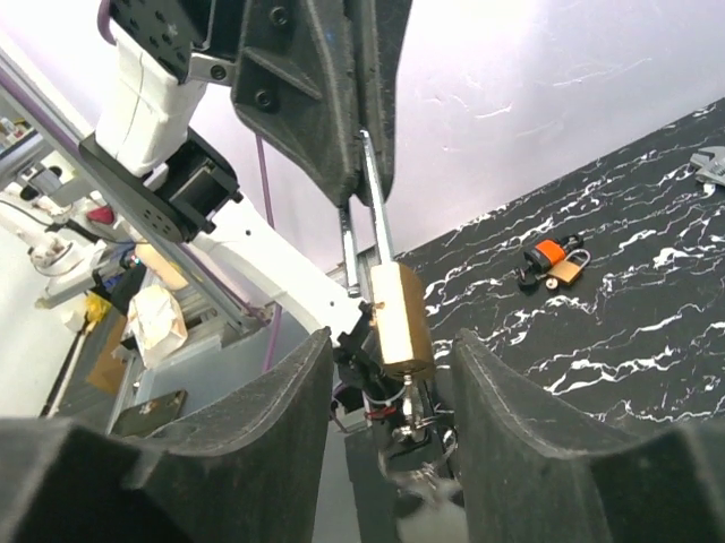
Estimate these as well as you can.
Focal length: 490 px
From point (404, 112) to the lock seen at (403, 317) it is 0.695 metres.
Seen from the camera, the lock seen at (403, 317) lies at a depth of 0.123 metres.
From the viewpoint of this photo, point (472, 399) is 0.104 metres away.
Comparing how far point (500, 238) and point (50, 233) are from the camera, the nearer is point (500, 238).
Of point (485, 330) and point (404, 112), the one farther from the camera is point (404, 112).
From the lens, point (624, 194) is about 0.716 metres away.
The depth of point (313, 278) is 0.555 metres.
